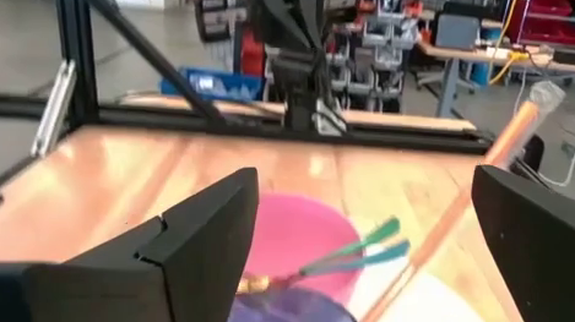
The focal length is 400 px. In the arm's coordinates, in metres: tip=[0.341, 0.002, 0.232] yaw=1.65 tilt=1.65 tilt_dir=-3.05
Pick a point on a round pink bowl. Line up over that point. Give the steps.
Round pink bowl: at (303, 229)
Spot straight below the gripper: below the picture
Error right in the picture ≈ -0.020 m
Error up in the picture ≈ 0.242 m
Picture right, in the arm's axes = (cos(yaw), sin(yaw)) = (cos(1.65), sin(1.65)) = (-0.079, 0.997)
Picture up, in the arm's axes = (-sin(yaw), cos(yaw)) = (-0.997, -0.079)
Move = error right × picture right + error up × picture up = -0.020 × (-0.079, 0.997) + 0.242 × (-0.997, -0.079) = (-0.240, -0.039) m
Goal = tip + move = (0.341, 0.002) + (-0.240, -0.039) = (0.101, -0.037) m
Length of the move = √((-0.240)² + (-0.039)²) = 0.243 m
Lined up already (within 0.02 m)? 0.243 ≥ 0.02, so no
